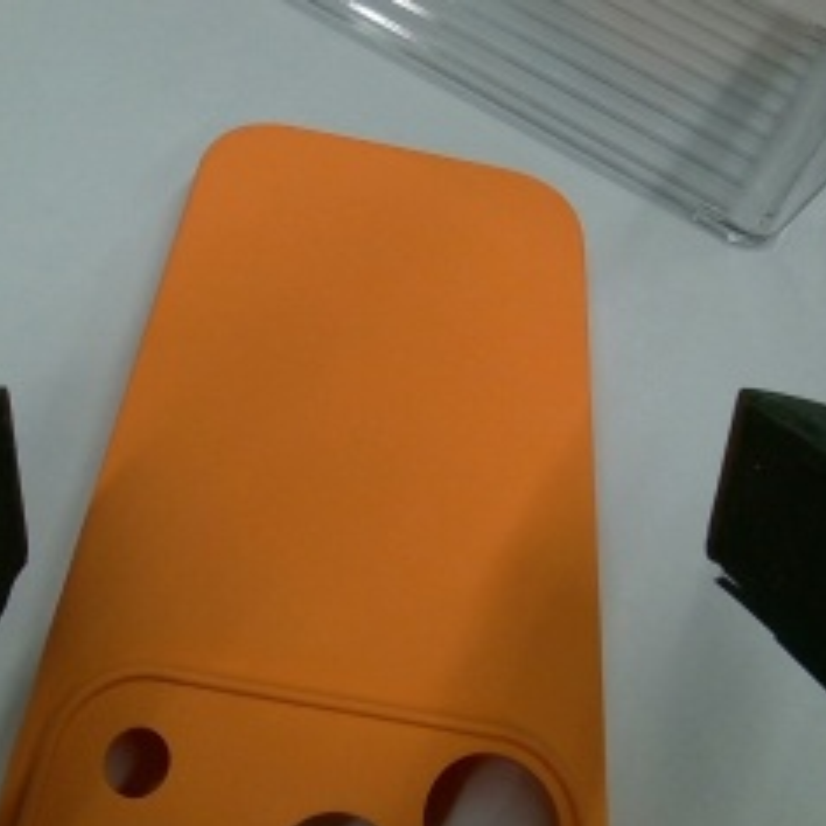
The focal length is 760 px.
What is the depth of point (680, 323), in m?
0.153
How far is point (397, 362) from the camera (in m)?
0.125
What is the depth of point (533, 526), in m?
0.114
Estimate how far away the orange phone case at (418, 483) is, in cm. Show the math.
True size ≈ 7.5 cm
Endpoints: (99, 483), (593, 483)
Apparent size = 593 − 99 = 494 px
Depth = focal length × true size / apparent size = 760 × 7.5 / 494 = 11.5 cm
